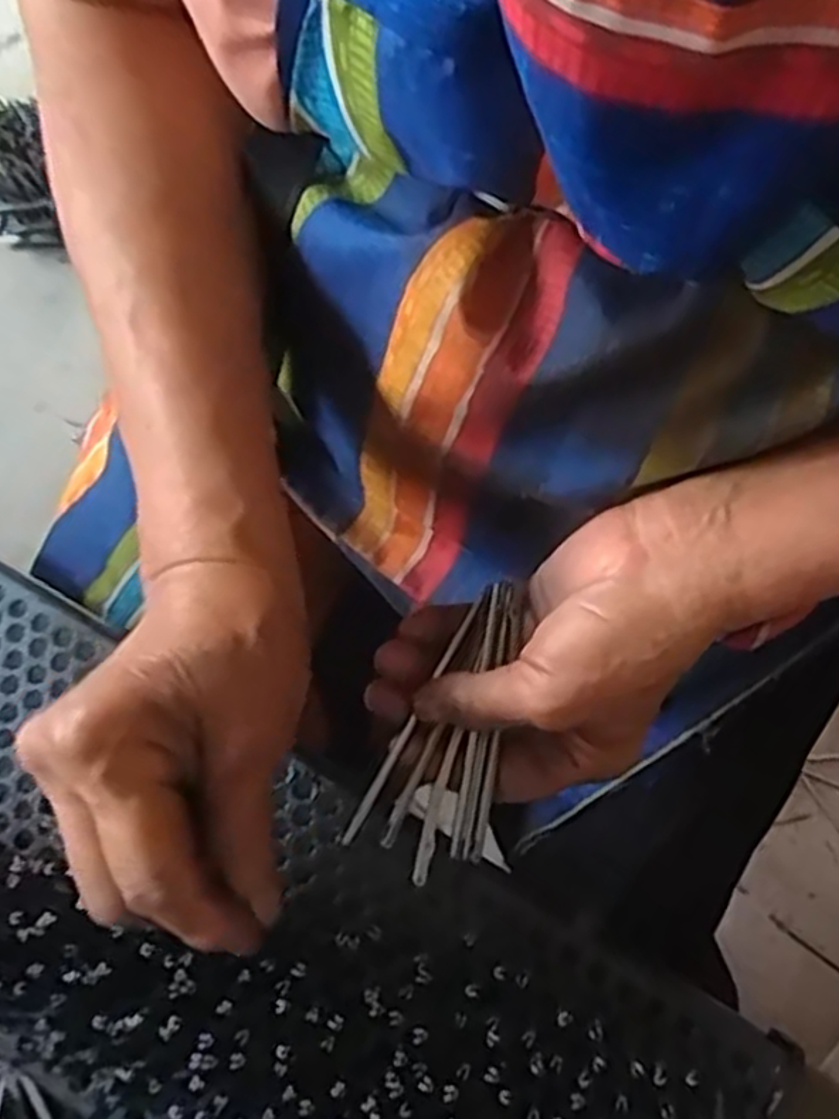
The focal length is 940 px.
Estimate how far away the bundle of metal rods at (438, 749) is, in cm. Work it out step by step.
Edge pixels: (521, 585), (382, 846)
Real size ≈ 11.1 cm
Apparent size = √((521 − 382)² + (846 − 585)²) = 296 px
Distance from the camera = focal length × real size / apparent size = 940 × 11.1 / 296 = 35.2 cm
